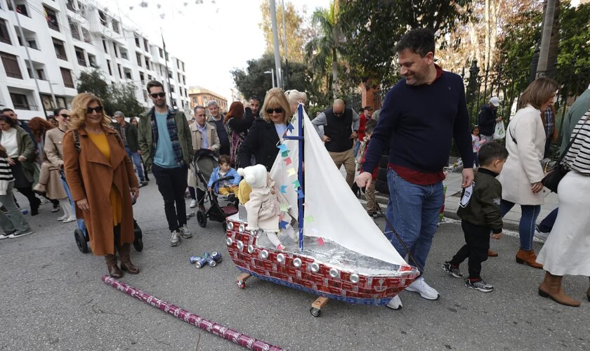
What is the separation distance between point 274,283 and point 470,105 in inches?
346

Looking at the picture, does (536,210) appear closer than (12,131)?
Yes

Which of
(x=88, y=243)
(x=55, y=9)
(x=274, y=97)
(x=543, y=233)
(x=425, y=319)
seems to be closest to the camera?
(x=425, y=319)

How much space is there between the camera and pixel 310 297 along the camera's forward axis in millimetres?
2680

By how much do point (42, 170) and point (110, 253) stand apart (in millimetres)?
3302

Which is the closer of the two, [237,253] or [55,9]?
[237,253]

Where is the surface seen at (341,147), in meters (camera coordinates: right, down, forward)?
(0.81, -0.50, 4.79)

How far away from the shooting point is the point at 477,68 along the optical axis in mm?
7266

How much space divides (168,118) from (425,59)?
3.24m

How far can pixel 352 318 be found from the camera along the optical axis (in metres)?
2.35

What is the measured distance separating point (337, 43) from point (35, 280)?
1736cm

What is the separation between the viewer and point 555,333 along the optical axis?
6.72ft

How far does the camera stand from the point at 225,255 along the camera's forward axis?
364cm

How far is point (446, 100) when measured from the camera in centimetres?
209

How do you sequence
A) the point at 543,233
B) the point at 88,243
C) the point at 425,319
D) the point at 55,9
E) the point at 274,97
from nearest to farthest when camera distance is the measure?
1. the point at 425,319
2. the point at 274,97
3. the point at 543,233
4. the point at 88,243
5. the point at 55,9

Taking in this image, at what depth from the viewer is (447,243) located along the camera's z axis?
358 centimetres

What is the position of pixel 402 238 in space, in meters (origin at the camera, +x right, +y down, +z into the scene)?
(0.94, 0.55, 2.36)

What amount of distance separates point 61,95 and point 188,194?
93.5 ft

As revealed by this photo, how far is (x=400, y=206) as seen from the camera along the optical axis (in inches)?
91.3

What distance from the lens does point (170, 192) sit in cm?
390

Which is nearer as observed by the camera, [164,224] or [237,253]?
[237,253]

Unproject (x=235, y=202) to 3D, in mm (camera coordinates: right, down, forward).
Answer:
(-973, 443, 4441)

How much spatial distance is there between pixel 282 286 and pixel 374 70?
746 centimetres
